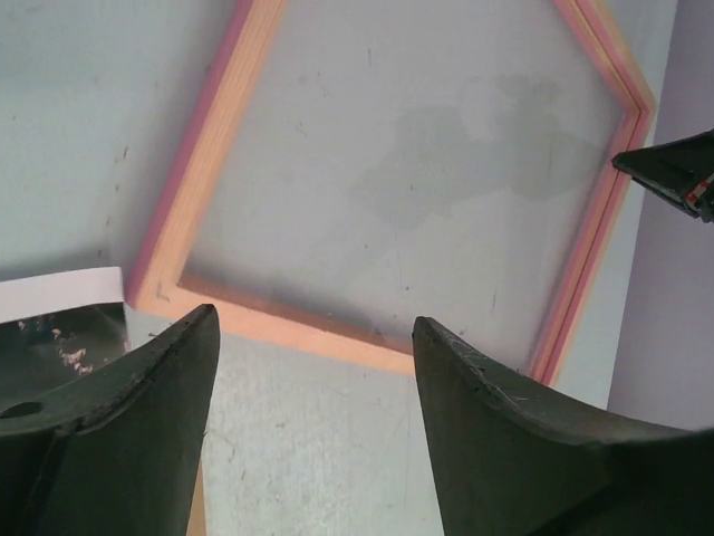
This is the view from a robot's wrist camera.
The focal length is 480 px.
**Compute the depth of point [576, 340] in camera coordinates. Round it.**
approx. 59 centimetres

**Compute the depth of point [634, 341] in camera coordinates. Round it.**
approx. 73 centimetres

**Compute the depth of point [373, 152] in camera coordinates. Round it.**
approx. 31 centimetres

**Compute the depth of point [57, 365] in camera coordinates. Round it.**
approx. 20 centimetres

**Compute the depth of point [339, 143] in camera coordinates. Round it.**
approx. 29 centimetres

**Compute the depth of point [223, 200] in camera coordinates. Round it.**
approx. 24 centimetres

